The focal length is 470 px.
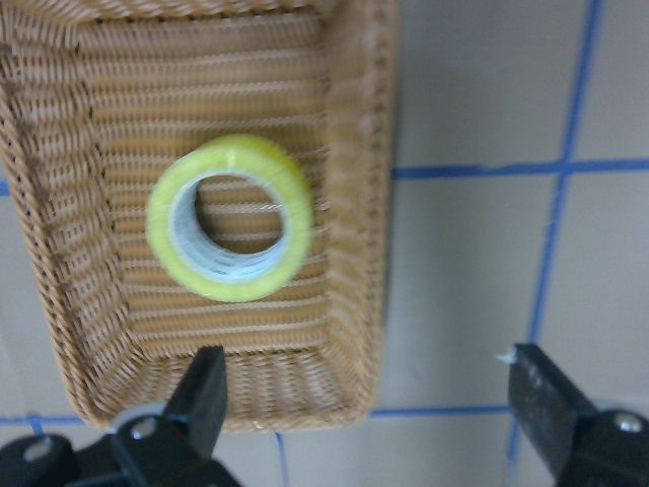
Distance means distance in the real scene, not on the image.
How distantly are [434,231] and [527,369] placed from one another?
261 millimetres

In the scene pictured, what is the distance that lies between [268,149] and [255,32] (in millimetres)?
77

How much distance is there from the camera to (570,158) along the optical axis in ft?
1.200

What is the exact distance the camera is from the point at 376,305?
1.149 ft

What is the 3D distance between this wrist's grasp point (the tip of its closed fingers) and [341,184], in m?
0.197

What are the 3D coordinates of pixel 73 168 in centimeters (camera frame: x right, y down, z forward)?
(-17.8, -5.0, 32.6)

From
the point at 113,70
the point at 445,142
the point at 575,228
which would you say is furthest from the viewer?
the point at 575,228

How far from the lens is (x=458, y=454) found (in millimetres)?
485

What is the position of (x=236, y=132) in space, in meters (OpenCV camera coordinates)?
(-0.069, -0.079, 0.343)

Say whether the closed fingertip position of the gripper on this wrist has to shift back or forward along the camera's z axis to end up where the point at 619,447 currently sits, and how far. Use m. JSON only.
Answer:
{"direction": "back", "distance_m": 0.066}

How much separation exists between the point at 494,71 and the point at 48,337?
1.415ft

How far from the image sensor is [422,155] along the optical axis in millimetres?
364

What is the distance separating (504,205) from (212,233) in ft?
0.766

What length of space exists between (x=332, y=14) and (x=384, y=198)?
0.123 m

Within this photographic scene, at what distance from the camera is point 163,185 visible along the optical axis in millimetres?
319

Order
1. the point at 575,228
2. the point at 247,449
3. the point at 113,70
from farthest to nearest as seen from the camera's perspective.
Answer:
the point at 247,449 > the point at 575,228 > the point at 113,70

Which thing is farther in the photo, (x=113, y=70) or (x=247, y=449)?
(x=247, y=449)

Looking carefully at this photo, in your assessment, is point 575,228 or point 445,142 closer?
point 445,142

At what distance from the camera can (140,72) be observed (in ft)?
1.066

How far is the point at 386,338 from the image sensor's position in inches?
16.92

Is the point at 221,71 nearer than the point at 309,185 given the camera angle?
Yes

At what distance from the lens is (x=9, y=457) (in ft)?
0.304

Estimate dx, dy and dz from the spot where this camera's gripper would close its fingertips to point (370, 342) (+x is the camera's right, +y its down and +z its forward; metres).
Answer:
(0.017, 0.038, 0.204)

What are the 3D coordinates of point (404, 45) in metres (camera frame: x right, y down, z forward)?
(0.050, -0.138, 0.333)

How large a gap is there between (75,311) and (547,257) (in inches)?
14.70

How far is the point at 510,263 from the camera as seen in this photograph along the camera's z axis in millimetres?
400

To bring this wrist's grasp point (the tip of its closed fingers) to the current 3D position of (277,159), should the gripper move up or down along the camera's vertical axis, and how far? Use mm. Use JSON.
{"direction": "up", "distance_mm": 94}
